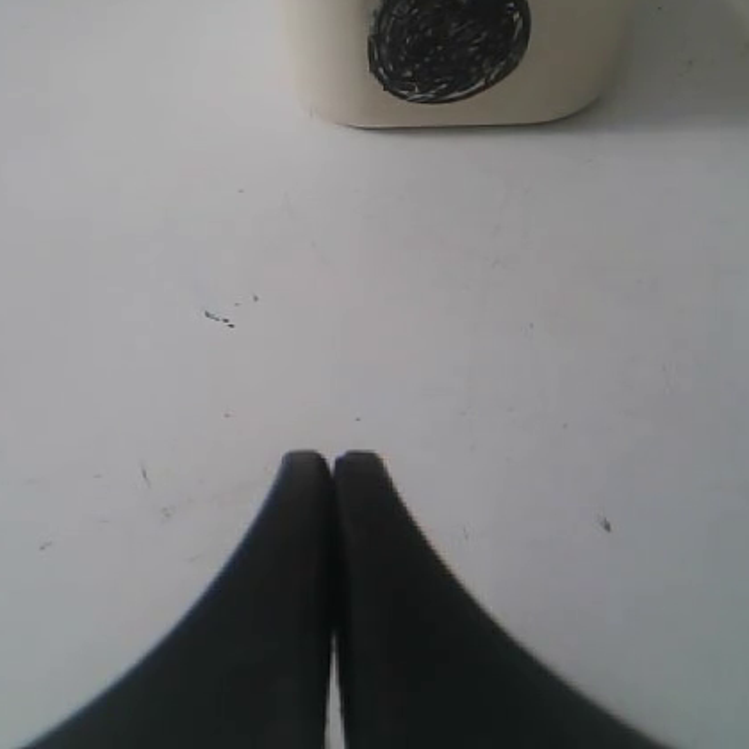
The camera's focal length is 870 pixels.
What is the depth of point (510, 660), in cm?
7.2
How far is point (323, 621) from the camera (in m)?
0.084
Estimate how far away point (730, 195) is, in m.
0.363
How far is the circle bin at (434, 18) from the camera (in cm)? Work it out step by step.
Real span ≈ 14.3 cm
Edges: (280, 9), (630, 9)
Span in the image = 630 - 280 = 350 px
Distance from the camera = focal length * real span / span in the image = 870 * 14.3 / 350 = 35.5 cm
